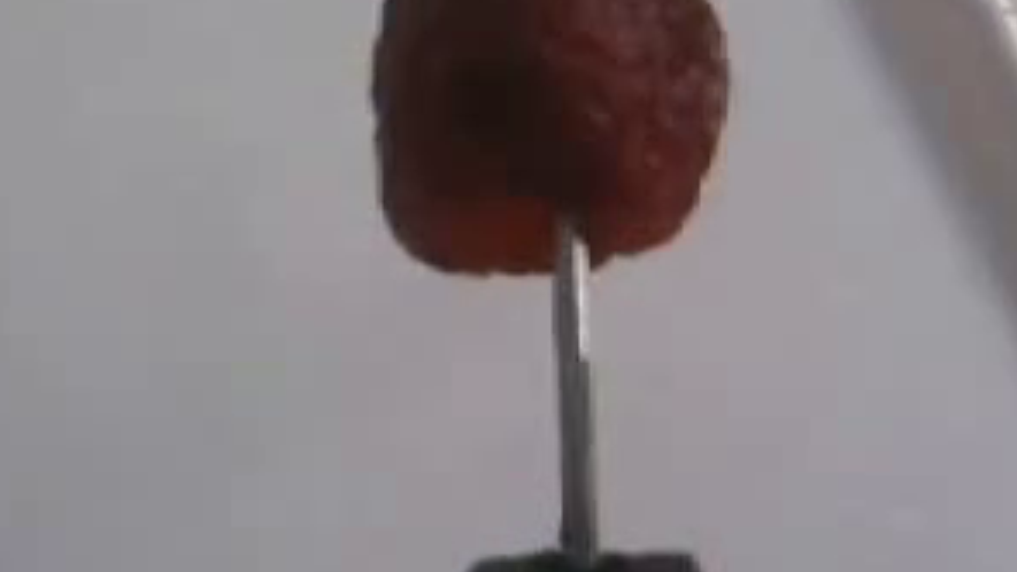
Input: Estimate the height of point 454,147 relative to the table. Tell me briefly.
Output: Its height is 114 mm.
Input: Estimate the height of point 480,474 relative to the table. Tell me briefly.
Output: It's 0 mm up.
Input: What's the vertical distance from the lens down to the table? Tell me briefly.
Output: It's 213 mm up.
